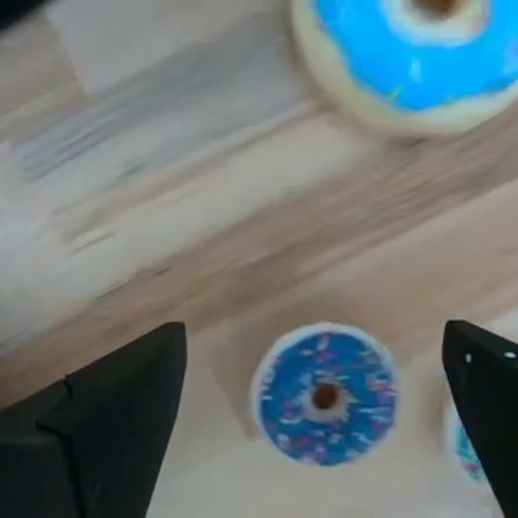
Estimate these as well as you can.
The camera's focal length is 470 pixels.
the blue mini donut at (328, 357) physical width: 4.7 centimeters
lens-to-light blue larger donut at (425, 74) distance: 13.3 centimeters
